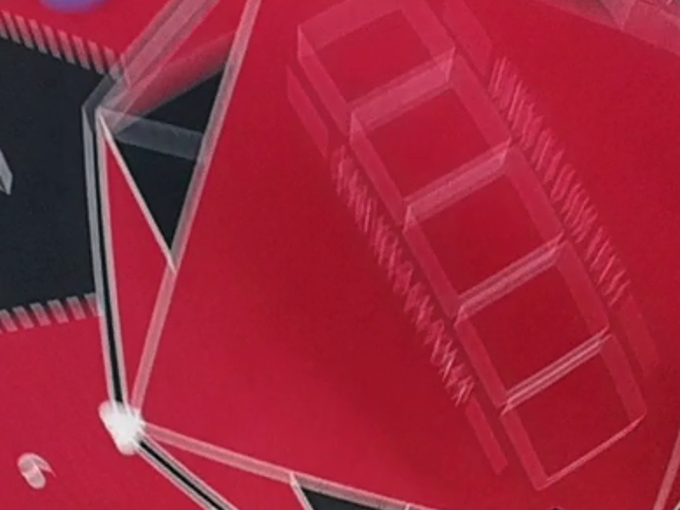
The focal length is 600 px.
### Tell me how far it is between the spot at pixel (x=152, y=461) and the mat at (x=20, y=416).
2.2 inches

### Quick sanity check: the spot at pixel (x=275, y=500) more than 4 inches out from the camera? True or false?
true

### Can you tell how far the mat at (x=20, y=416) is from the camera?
7.9 inches

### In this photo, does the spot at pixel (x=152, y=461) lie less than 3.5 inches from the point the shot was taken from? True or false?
false

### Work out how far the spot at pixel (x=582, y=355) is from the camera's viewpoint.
8.1 inches

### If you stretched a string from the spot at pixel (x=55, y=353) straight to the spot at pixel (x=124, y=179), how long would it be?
2.8 inches

